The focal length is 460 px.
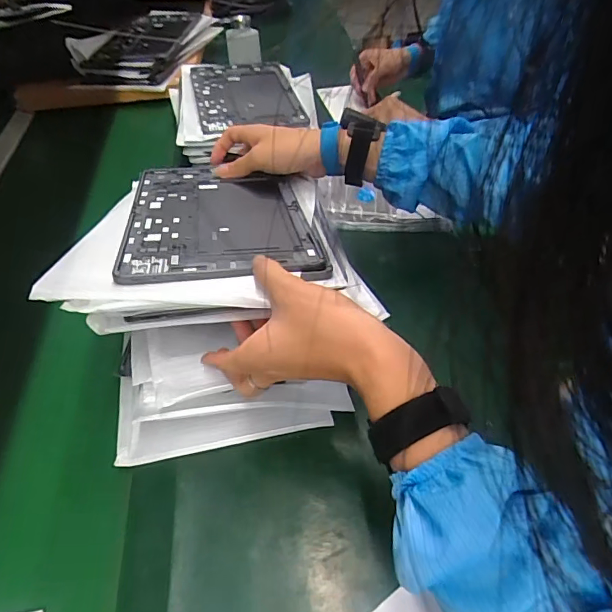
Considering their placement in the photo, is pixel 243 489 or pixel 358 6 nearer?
pixel 243 489

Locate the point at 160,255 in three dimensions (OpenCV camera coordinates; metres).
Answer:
(-0.123, -0.043, 0.388)

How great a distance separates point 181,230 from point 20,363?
39.3cm

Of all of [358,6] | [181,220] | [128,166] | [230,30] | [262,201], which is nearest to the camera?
[181,220]

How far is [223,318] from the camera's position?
37.7cm

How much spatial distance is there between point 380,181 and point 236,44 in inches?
18.39

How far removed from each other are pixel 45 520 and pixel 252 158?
1.325ft

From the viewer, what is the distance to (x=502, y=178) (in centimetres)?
47.9

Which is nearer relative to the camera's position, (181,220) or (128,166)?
(181,220)

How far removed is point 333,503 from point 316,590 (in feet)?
0.217

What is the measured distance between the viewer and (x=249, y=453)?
1.364 feet

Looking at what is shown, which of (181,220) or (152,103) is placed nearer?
(181,220)

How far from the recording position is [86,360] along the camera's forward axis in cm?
49.7

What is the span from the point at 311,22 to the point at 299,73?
22.8 cm

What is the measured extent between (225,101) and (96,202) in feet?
1.256

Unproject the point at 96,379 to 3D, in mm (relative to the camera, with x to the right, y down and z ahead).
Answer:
(-219, 76, 476)

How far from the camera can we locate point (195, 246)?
40.3 centimetres

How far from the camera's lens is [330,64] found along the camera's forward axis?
2.672 ft

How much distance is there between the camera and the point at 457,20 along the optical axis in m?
0.695

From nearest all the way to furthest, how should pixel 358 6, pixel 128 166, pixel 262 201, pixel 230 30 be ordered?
pixel 262 201
pixel 230 30
pixel 128 166
pixel 358 6

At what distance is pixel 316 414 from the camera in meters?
0.425

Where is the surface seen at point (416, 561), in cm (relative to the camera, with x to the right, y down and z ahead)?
(5.5, 12.8, 22.9)

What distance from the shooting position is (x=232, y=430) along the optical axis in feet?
1.363
